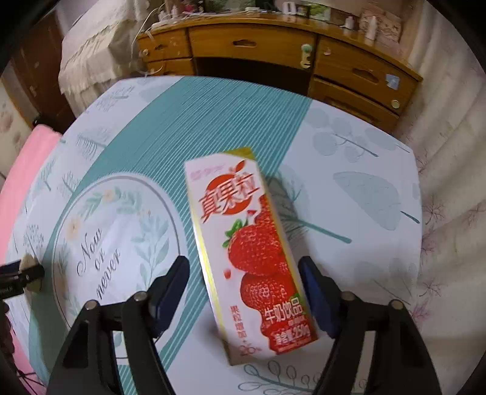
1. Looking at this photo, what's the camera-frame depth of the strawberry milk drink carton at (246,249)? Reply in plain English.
The depth is 10.0 cm.
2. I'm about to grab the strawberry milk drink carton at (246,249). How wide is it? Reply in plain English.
It measures about 4.8 cm.
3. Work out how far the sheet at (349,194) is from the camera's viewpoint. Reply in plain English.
It's about 15.6 cm away.
